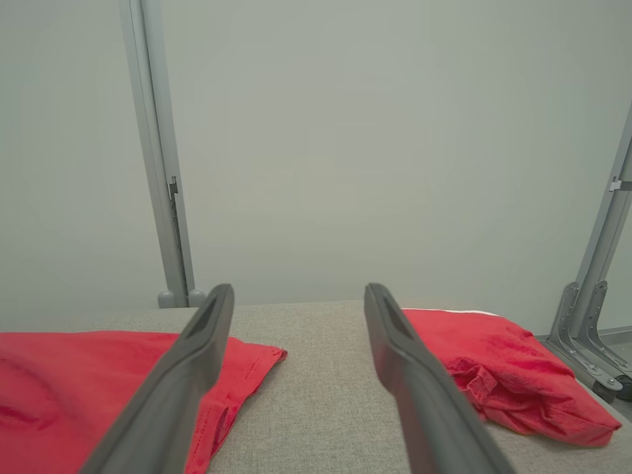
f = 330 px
depth reading for point (470, 157): 73 centimeters
3D distance between point (602, 324) and point (470, 157): 64 centimeters
measured depth of point (602, 324): 91 centimeters
point (210, 274) depth: 74 centimeters
point (210, 274) → point (75, 224) length: 30 centimeters
